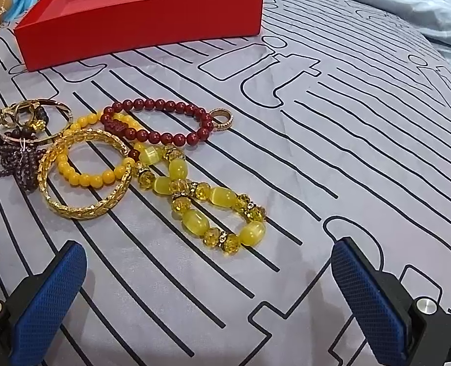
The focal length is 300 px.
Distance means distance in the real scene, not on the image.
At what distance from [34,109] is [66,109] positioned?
0.091ft

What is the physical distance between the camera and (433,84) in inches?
9.69

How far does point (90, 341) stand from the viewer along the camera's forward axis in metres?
0.109

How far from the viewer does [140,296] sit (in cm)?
12.6

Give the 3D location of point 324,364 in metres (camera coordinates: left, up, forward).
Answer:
(-0.043, -0.078, 0.108)

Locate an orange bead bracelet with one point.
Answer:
(89, 173)

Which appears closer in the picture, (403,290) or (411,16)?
(403,290)

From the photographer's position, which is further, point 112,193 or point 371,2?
point 371,2

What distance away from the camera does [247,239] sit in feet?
0.470

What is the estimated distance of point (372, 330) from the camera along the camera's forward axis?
0.079m

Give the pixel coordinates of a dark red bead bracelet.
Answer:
[157, 119]

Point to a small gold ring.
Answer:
(223,119)

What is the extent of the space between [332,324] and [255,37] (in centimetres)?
26.4

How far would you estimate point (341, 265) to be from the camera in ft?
0.361

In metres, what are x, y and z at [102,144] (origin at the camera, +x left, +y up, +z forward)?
(0.079, 0.024, 0.184)

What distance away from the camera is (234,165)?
176 millimetres

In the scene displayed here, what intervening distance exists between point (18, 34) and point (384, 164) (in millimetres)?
316

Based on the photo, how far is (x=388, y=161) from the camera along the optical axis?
18.0 cm

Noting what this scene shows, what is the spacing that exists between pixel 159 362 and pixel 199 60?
0.740 feet

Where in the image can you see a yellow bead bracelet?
(208, 209)

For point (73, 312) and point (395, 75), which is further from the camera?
point (395, 75)
